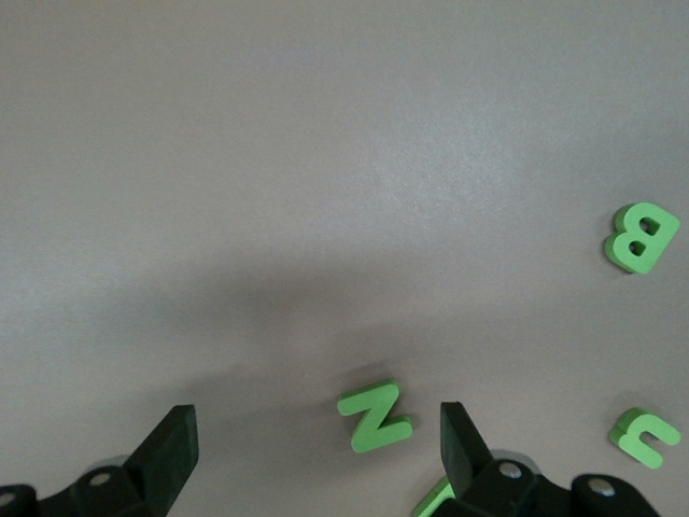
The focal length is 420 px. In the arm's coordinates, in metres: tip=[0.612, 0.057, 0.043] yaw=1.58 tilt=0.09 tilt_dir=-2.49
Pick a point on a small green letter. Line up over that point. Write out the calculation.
Small green letter: at (647, 228)
Going straight down, the gripper lands at: (329, 373)
Gap right in the image ≈ 0.157 m
Gap up in the image ≈ 0.072 m
Image right, in the arm's axes = (cos(yaw), sin(yaw)) = (cos(1.58), sin(1.58)) = (-0.009, 1.000)
Image up, in the arm's axes = (-sin(yaw), cos(yaw)) = (-1.000, -0.009)
Move = gap right × image right + gap up × image up = 0.157 × (-0.009, 1.000) + 0.072 × (-1.000, -0.009) = (-0.073, 0.156) m
New position = tip + move = (0.612, 0.057) + (-0.073, 0.156) = (0.539, 0.213) m
Distance to move = √((-0.073)² + 0.156²) = 0.172 m
Lined up before the move (within 0.02 m)? 0.172 ≥ 0.02, so no
